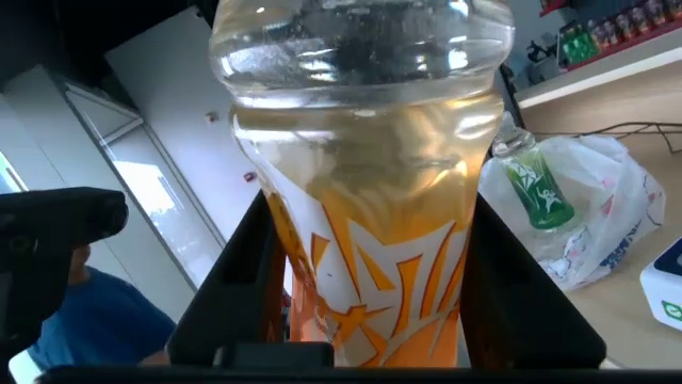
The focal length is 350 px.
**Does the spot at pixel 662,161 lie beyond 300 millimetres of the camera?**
Yes.

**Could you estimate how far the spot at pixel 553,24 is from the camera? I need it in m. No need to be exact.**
The depth is 2.33 metres.

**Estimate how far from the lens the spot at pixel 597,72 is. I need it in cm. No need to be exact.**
Looks like 66 centimetres.

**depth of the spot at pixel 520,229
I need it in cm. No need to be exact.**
63 centimetres.

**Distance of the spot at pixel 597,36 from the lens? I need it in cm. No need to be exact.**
The depth is 165 centimetres.

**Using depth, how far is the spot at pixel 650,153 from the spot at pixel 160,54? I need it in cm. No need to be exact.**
That's roughly 374 centimetres.

